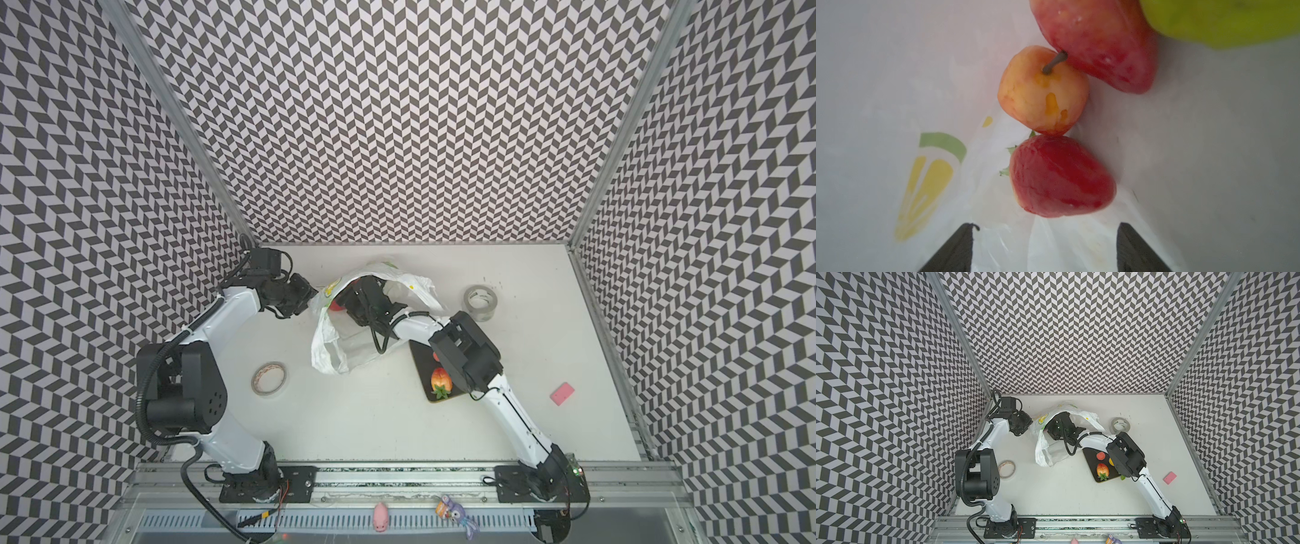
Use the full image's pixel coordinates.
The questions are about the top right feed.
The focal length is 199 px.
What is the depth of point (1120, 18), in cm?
6.5
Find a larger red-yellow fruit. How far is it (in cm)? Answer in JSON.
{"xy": [1091, 20], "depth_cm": 6.8}
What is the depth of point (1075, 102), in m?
0.100
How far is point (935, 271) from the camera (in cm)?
6.4
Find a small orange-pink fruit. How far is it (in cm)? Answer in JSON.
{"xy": [1041, 92], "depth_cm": 9.5}
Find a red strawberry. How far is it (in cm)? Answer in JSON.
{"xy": [1060, 175], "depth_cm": 9.8}
